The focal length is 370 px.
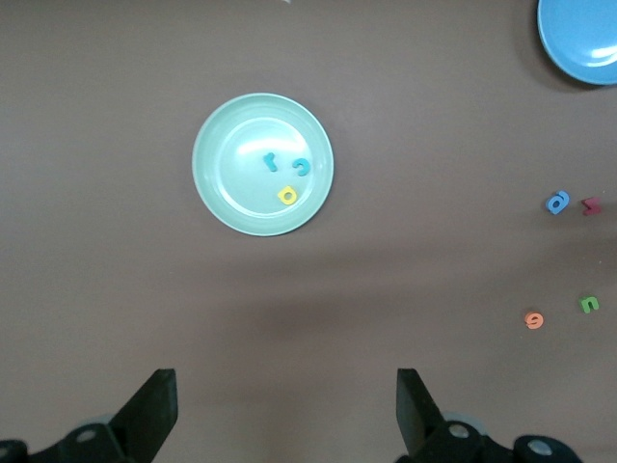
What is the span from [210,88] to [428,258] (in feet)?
1.334

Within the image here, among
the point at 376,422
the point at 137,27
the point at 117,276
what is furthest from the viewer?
the point at 376,422

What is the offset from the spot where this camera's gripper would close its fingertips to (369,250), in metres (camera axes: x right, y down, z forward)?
(0.099, -0.040, 0.404)

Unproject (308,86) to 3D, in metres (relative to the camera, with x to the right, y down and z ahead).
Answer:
(-0.005, -0.213, 0.531)

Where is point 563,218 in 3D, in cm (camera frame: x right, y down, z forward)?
(38.2, -2.6, 56.1)

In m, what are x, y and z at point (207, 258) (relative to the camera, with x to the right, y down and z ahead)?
(-0.158, 0.035, 0.570)

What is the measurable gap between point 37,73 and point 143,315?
0.382m

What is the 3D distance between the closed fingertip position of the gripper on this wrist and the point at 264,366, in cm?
46.1

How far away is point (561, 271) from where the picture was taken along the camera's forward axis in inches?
22.60

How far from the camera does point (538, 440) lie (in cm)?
9.7

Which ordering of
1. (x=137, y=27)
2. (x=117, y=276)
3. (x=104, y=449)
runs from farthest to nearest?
1. (x=117, y=276)
2. (x=137, y=27)
3. (x=104, y=449)

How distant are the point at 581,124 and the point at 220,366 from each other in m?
0.658

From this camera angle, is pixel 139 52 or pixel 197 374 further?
pixel 197 374

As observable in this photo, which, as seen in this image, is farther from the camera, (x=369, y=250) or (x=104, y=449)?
(x=369, y=250)

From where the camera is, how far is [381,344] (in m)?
0.591

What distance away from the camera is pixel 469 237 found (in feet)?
1.854

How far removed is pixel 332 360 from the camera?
0.595 metres

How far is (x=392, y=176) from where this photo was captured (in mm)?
551

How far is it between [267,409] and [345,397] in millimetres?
129

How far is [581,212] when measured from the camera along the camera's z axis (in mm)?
560

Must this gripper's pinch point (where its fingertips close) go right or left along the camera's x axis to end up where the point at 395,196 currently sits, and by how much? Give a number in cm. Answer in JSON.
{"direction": "right", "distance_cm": 13.5}

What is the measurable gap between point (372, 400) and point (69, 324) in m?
0.499

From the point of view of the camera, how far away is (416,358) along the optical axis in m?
0.595

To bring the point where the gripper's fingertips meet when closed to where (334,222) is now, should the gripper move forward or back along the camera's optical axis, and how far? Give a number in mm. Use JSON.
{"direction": "forward", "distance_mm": 397}

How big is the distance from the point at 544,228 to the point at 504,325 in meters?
0.163

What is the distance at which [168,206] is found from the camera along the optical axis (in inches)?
21.95
